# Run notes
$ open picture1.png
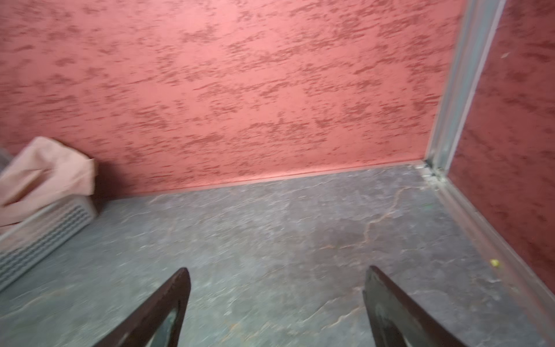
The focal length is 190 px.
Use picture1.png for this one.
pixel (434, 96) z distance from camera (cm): 39.2
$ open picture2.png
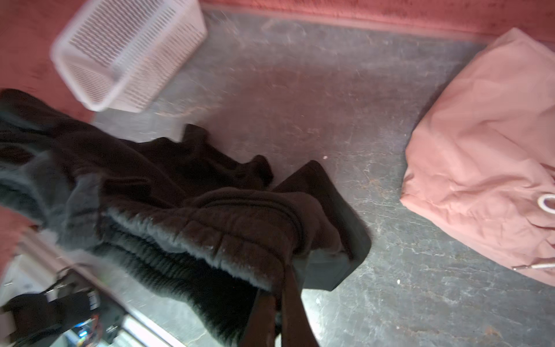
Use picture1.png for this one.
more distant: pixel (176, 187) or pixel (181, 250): pixel (176, 187)
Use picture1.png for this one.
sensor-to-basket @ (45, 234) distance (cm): 45.9
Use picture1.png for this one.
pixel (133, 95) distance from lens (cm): 44.3
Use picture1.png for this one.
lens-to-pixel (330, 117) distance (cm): 43.2
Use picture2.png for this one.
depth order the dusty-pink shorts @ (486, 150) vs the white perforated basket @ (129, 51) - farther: white perforated basket
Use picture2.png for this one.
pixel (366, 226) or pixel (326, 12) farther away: pixel (326, 12)
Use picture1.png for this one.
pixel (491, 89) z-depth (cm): 31.7
